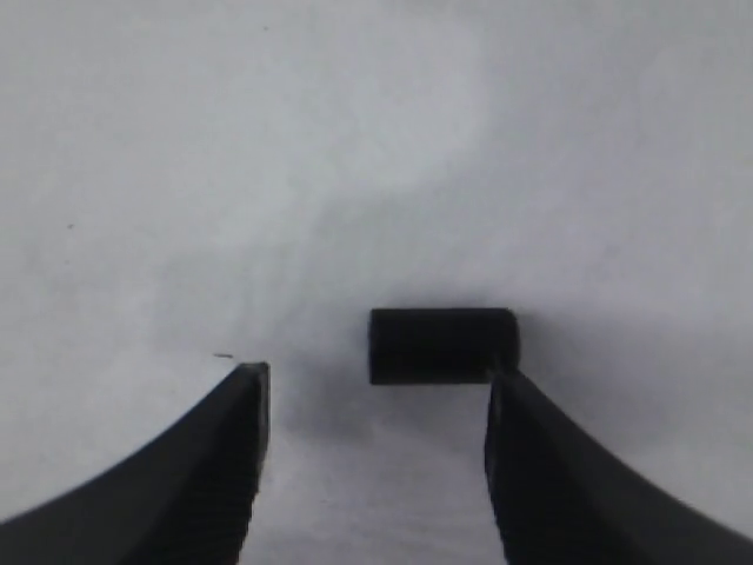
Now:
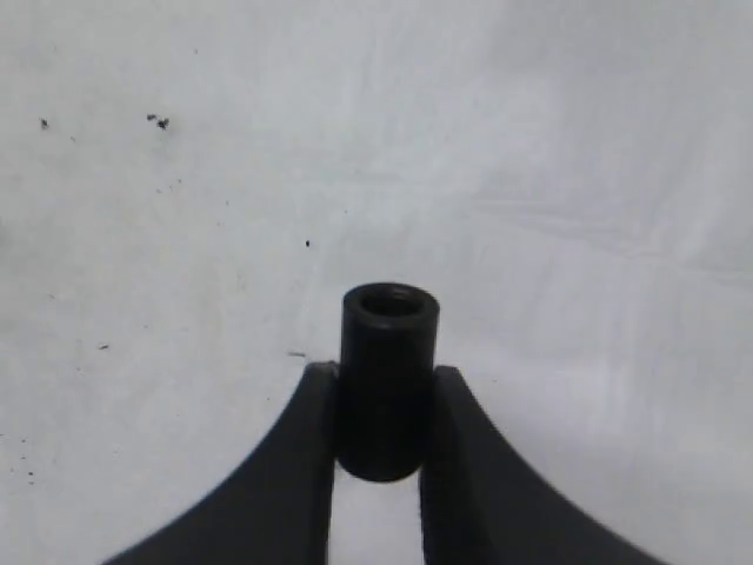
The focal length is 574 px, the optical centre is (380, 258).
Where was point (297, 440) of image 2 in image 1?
on the gripper
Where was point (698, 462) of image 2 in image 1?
out of view
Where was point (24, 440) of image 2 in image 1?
out of view
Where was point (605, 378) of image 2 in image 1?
out of view
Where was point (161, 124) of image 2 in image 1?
out of view
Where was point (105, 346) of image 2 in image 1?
out of view
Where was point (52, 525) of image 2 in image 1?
out of view
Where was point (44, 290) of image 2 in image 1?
out of view
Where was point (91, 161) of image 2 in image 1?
out of view
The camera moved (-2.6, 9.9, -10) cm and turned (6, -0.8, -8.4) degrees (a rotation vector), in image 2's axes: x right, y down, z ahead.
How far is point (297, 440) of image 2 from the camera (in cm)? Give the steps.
Same point in image 1: it moves with the camera, so can't triangulate
Depth ≈ 8.7 cm
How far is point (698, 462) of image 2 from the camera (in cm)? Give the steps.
Same point in image 1: out of view, so can't triangulate
Depth ≈ 23.8 cm
